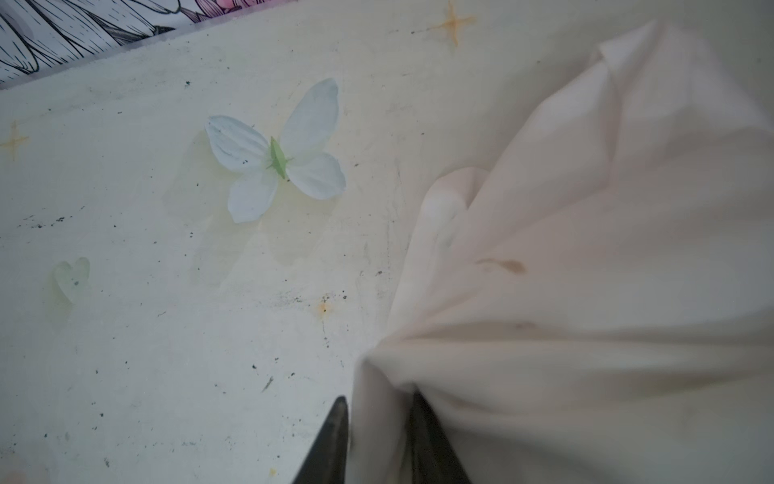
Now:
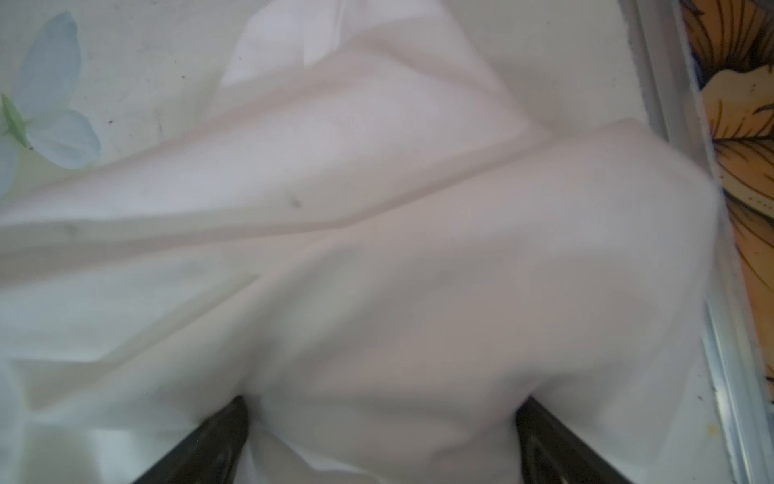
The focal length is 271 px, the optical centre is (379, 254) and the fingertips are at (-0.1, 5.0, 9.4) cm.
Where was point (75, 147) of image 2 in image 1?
[324, 182]
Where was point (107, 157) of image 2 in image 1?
[349, 194]
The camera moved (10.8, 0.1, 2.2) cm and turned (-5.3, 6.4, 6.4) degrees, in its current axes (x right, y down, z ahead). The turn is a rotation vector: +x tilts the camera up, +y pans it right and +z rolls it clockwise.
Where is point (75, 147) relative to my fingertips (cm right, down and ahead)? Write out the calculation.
Match in image 1: (324, 182)
Lens distortion: small
Without the rotation = (324, 182) rotated by (5.3, -6.4, -6.4) degrees = (280, 160)
Shift in x = 280 - 75 = 205 px
Pixels from centre = 280 - 379 = -99 px
Depth = (focal length * move right - pixels from centre * move ahead) / shift = (271 * 10.8 - (-99) * 2.2) / 205 = (2926.8 - (-217.8)) / 205 = 3144.6 / 205 = 15.3 cm
Right of the camera ~ -17.2 cm
Down from the camera ~ -5.8 cm
From the fingertips = (right, down, depth) - fingertips = (-17.2, -5.8, 15.3) - (-0.1, 5.0, 9.4) = (-17.1, -10.8, 5.9) cm
Between the fingers? no
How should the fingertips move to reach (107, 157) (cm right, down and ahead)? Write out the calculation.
Match in image 1: (349, 194)
Lens distortion: small
Without the rotation = (349, 194) rotated by (5.3, -6.4, -6.4) degrees = (308, 171)
Shift in x = 308 - 107 = 201 px
Pixels from centre = 308 - 379 = -71 px
Depth = (focal length * move right - pixels from centre * move ahead) / shift = (271 * 10.8 - (-71) * 2.2) / 201 = (2926.8 - (-156.2)) / 201 = 3083 / 201 = 15.3 cm
Right of the camera ~ -15.4 cm
Down from the camera ~ -5.2 cm
From the fingertips = (right, down, depth) - fingertips = (-15.4, -5.2, 15.3) - (-0.1, 5.0, 9.4) = (-15.3, -10.2, 5.9) cm
Between the fingers? no
